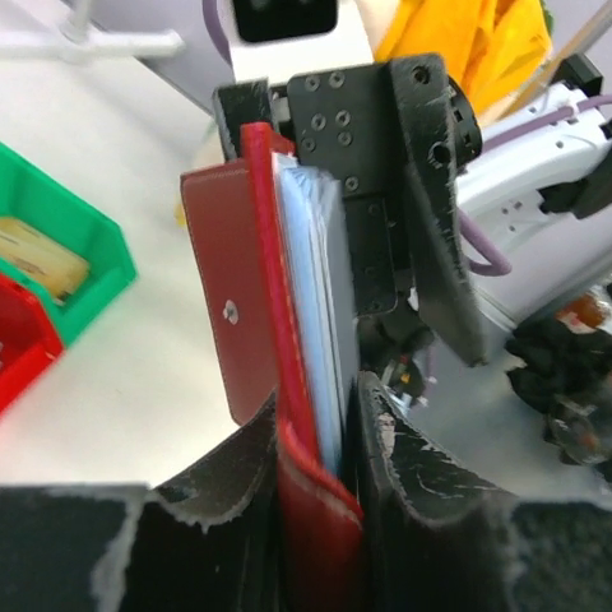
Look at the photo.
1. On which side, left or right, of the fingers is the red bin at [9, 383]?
I'm going with left.
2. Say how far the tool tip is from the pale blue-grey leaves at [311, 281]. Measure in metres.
Approximately 0.04 m.
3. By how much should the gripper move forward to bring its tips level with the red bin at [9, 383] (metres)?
It's 0.16 m.
